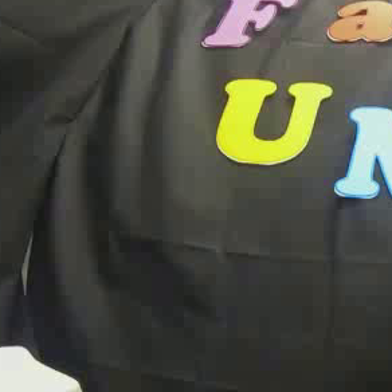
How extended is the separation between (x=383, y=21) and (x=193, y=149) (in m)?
0.730

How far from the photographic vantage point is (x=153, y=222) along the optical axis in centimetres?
121.0

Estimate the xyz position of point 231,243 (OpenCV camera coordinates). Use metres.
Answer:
(0.092, 0.134, 1.102)

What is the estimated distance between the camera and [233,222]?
1.126 meters

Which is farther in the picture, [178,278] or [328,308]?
[178,278]

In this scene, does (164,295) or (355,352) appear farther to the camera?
(164,295)

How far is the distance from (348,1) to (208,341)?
1.253 m

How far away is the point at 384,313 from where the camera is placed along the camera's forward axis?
88.3 centimetres

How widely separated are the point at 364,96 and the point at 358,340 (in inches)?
29.28

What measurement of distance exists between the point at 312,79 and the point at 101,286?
33.73 inches

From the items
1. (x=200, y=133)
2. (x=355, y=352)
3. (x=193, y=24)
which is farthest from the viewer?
(x=193, y=24)

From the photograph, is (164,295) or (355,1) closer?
(164,295)

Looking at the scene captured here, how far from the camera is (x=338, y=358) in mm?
884

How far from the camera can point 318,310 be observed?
0.943 metres

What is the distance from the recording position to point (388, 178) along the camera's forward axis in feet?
3.303

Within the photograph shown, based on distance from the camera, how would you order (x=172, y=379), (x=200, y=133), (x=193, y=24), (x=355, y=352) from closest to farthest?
(x=355, y=352) → (x=172, y=379) → (x=200, y=133) → (x=193, y=24)

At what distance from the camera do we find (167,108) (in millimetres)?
1343

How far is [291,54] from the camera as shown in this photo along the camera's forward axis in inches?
51.09

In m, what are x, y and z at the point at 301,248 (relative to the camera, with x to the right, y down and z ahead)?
(0.254, 0.146, 1.022)

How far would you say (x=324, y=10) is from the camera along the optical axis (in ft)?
4.419

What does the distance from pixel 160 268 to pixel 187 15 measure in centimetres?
99.9

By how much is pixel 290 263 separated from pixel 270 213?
0.524ft

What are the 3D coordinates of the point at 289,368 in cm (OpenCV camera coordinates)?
(19.0, 44.2, 91.8)
